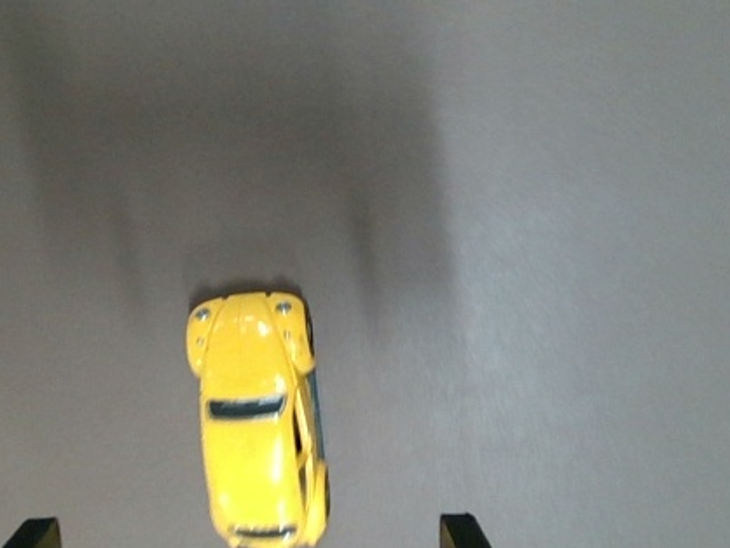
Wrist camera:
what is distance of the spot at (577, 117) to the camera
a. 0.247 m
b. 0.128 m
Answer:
a
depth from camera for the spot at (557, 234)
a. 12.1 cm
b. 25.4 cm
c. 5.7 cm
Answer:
b
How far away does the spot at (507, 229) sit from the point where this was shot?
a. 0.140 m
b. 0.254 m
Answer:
b
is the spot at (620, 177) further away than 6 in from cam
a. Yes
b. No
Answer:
a
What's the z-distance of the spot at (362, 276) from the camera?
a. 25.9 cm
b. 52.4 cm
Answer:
a
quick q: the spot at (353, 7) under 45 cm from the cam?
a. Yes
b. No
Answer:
a
